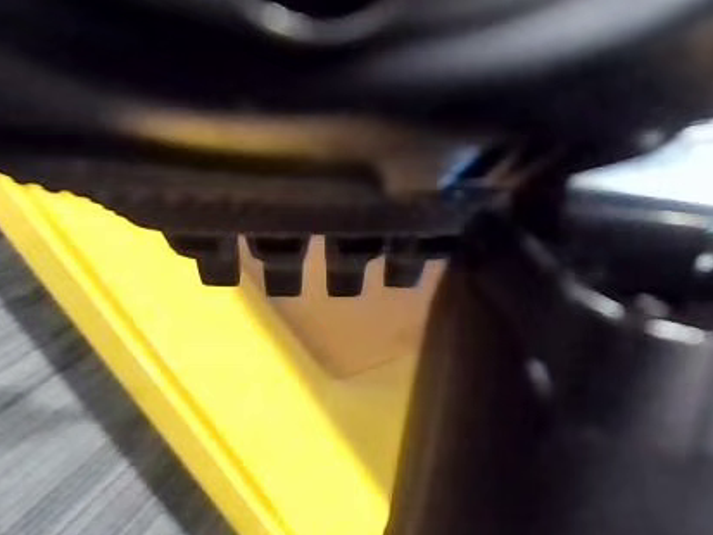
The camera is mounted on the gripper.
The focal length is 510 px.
Camera distance of point x=698, y=57?

~5.0 centimetres

I want to know how far point x=579, y=109 is from the camera.

~5.2 centimetres

Tell me how far into the scene point x=337, y=211 sits, measured from the camera.

~6.5 centimetres

Would point x=612, y=425 be more than 2 centimetres from the camera in this shot?

Yes

Camera distance of point x=451, y=359?

~6.1 centimetres

distance camera point x=237, y=218

~6.9 centimetres

